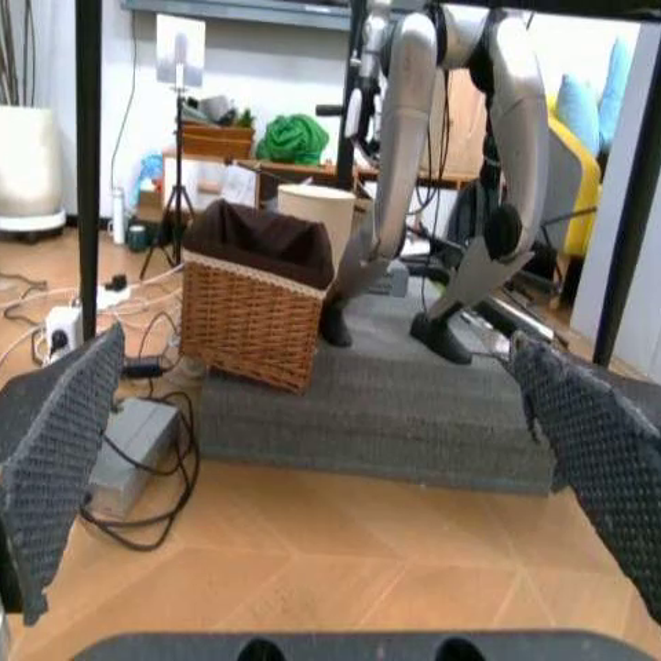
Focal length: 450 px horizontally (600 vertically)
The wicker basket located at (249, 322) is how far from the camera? approximately 94.2 cm
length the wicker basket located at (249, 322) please approximately 29.0 cm
